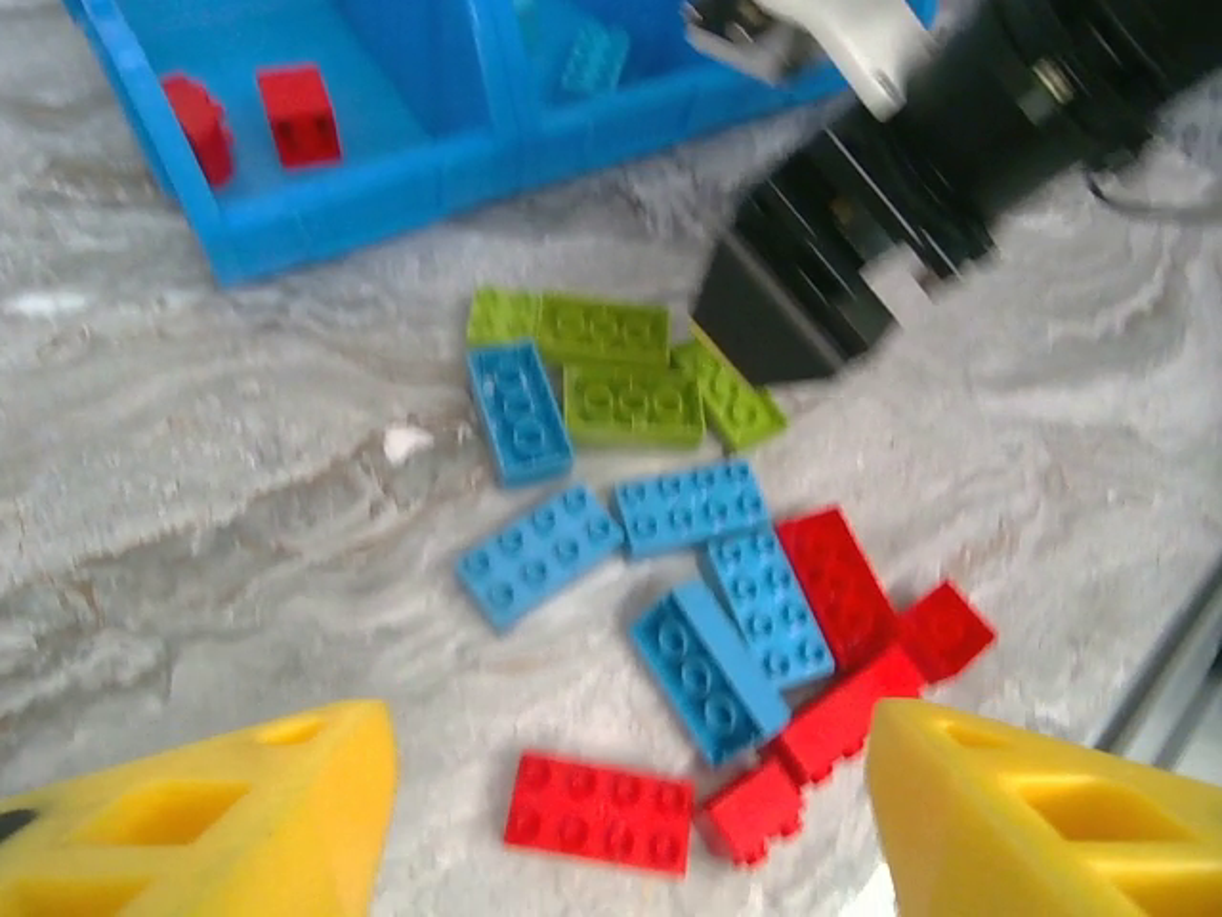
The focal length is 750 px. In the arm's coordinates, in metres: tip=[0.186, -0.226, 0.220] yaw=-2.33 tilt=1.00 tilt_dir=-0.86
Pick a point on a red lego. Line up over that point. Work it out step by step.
Red lego: at (587, 810)
Going straight down, the gripper lands at: (544, 846)
Gap right in the picture ≈ 0.015 m
Gap up in the picture ≈ 0.012 m
Picture right, in the arm's axes = (cos(yaw), sin(yaw)) = (cos(-2.33), sin(-2.33)) = (-0.688, -0.725)
Picture up, in the arm's axes = (-sin(yaw), cos(yaw)) = (0.725, -0.688)
Move = gap right × picture right + gap up × picture up = 0.015 × (-0.688, -0.725) + 0.012 × (0.725, -0.688) = (-0.002, -0.019) m
New position = tip + move = (0.186, -0.226) + (-0.002, -0.019) = (0.184, -0.245) m
Distance to move = √((-0.002)² + (-0.019)²) = 0.019 m
Lined up to begin with (within 0.02 m)? 0.019 < 0.02, so yes
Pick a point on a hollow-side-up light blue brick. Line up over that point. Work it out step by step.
Hollow-side-up light blue brick: at (707, 673)
Going straight down, the gripper lands at: (544, 846)
Gap right in the picture ≈ 0.057 m
Gap up in the picture ≈ 0.059 m
Picture right, in the arm's axes = (cos(yaw), sin(yaw)) = (cos(-2.33), sin(-2.33)) = (-0.688, -0.725)
Picture up, in the arm's axes = (-sin(yaw), cos(yaw)) = (0.725, -0.688)
Move = gap right × picture right + gap up × picture up = 0.057 × (-0.688, -0.725) + 0.059 × (0.725, -0.688) = (0.004, -0.082) m
New position = tip + move = (0.186, -0.226) + (0.004, -0.082) = (0.190, -0.308) m
Distance to move = √(0.004² + (-0.082)²) = 0.082 m
Lined up to begin with (within 0.02 m)? 0.082 ≥ 0.02, so no
